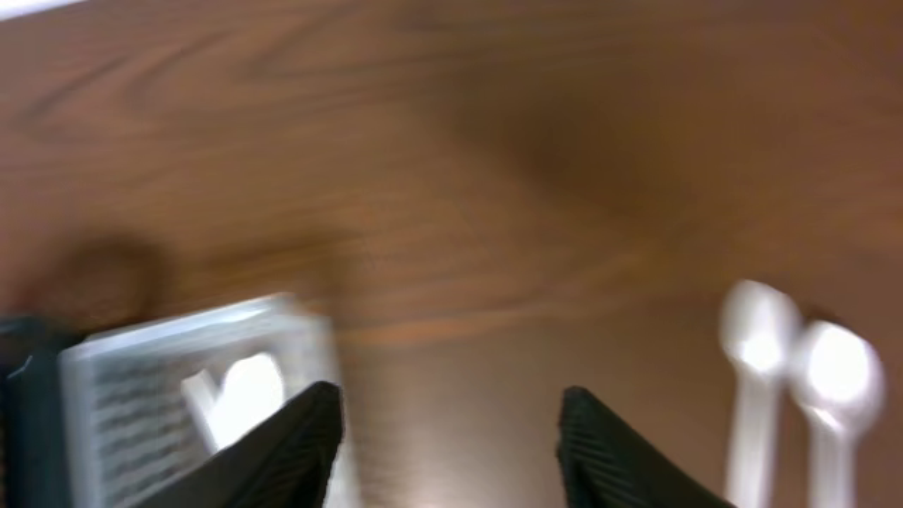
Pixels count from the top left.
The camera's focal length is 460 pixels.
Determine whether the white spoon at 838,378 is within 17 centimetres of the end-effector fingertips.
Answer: No
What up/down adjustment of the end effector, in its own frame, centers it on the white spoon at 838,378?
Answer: Down by 12.9 centimetres
